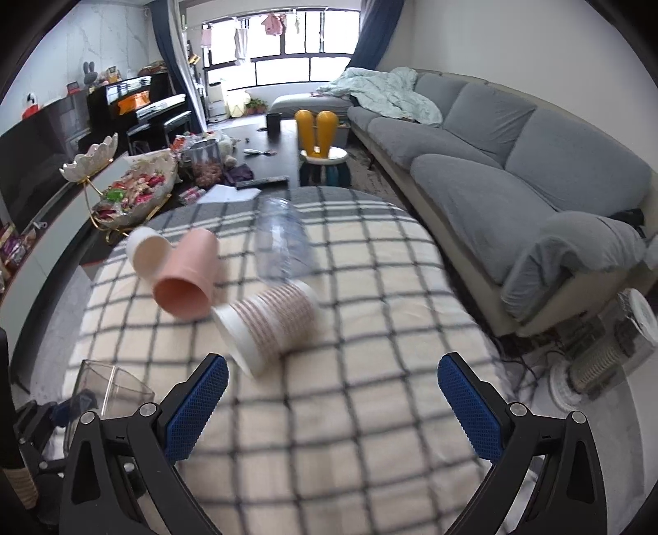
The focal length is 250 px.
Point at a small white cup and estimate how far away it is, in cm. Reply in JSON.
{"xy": [147, 250], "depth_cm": 29.0}
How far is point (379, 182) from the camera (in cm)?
159.7
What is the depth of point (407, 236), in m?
0.40
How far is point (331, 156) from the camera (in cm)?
125.9
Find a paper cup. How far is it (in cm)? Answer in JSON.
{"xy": [259, 327], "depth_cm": 21.1}
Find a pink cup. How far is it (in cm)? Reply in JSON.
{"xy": [184, 288], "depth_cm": 27.3}
